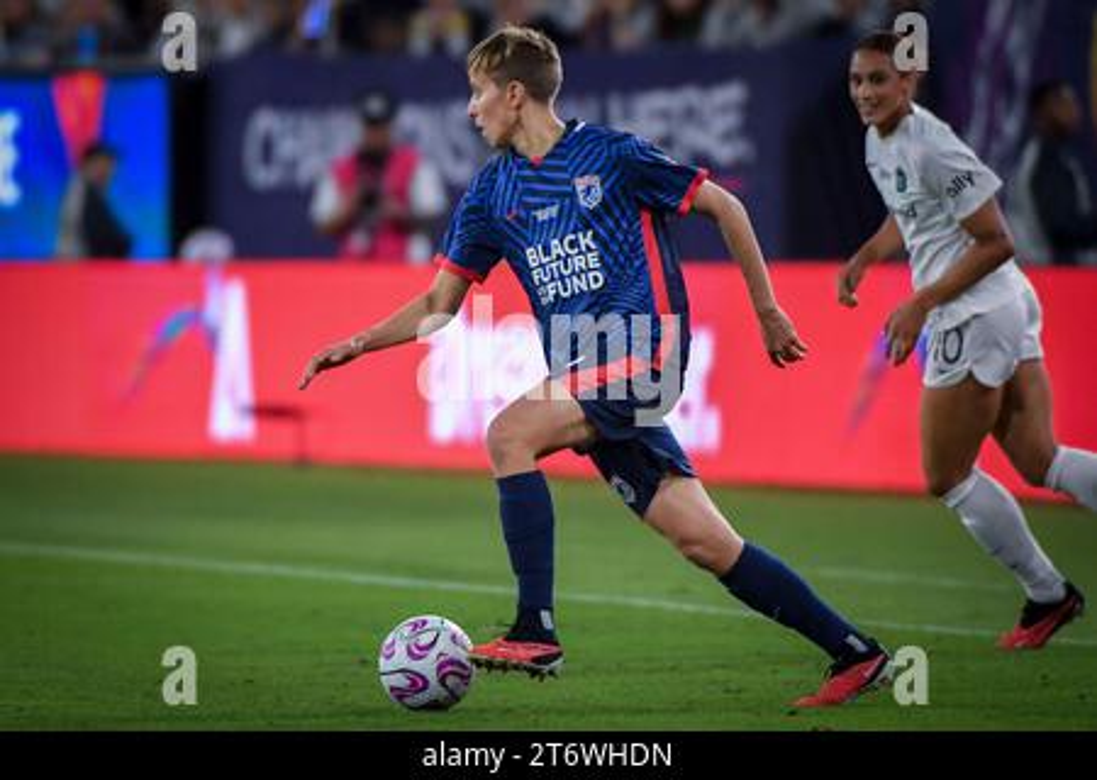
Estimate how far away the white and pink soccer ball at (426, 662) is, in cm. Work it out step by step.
Edges: (377, 666), (474, 666)
Actual span ≈ 29.7 cm
Span in the image = 474 - 377 = 97 px
Focal length ≈ 2570 px
Depth = focal length * actual span / span in the image = 2570 * 29.7 / 97 = 786.9 cm
